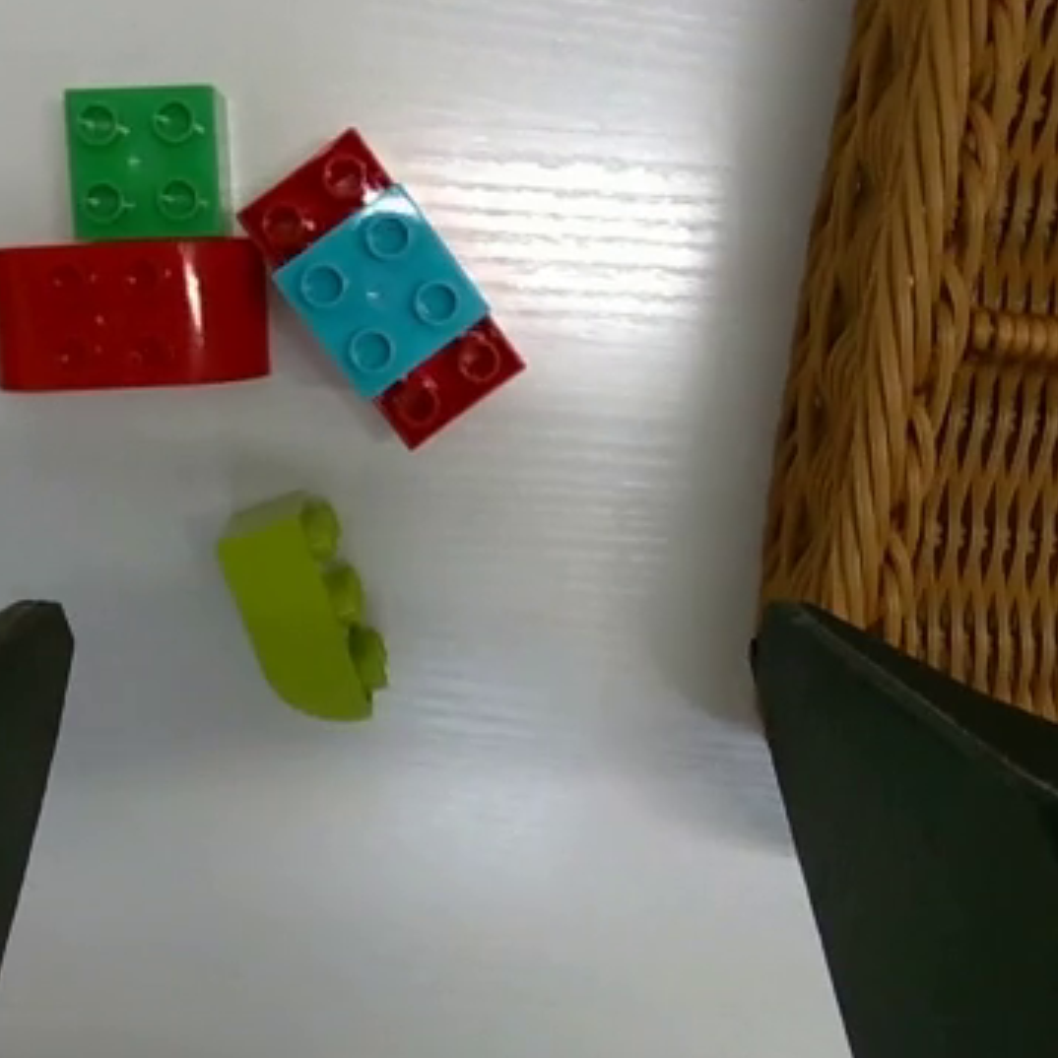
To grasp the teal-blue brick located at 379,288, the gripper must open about 0.031 m.
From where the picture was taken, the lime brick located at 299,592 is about 0.245 m away.
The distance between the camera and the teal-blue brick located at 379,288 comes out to 0.228 m.
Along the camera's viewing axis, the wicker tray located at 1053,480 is 0.272 m out.
